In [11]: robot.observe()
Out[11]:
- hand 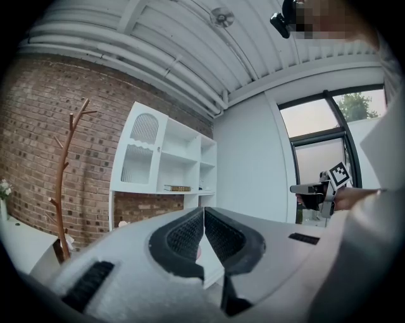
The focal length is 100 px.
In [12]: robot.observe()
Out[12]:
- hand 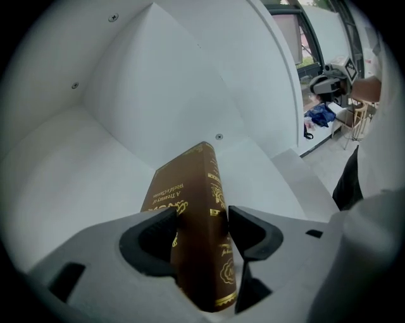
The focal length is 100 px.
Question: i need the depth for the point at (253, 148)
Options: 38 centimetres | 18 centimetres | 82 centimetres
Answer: 18 centimetres

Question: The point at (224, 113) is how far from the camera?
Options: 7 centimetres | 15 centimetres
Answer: 15 centimetres

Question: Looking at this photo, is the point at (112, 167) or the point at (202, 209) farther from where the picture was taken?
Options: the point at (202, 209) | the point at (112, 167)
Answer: the point at (112, 167)

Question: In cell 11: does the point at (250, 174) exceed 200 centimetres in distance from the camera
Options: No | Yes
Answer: No

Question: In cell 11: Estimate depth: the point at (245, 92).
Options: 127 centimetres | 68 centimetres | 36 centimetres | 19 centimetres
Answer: 127 centimetres

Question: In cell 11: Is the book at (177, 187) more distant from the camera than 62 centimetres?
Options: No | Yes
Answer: Yes

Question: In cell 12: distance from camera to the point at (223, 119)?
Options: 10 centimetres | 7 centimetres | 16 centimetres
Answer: 16 centimetres

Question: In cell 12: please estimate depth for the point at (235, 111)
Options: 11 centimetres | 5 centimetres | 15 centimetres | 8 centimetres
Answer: 15 centimetres

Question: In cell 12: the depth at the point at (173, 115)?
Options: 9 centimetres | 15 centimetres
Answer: 15 centimetres

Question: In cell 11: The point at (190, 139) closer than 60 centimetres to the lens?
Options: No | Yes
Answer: No

